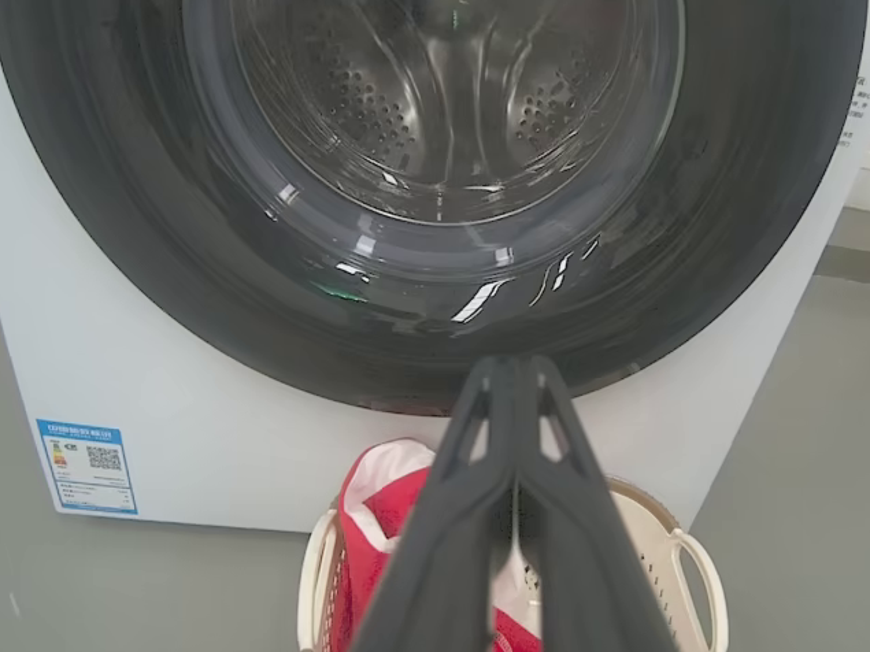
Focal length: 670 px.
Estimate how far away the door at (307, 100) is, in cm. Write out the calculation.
Real size ≈ 46.8 cm
Endpoints: (14, 100), (848, 100)
Size in the image = 848 - 14 = 834 px
Distance from the camera = focal length × real size / size in the image = 670 × 46.8 / 834 = 37.6 cm
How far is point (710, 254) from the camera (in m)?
0.432
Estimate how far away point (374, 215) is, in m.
0.480
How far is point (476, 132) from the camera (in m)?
0.464
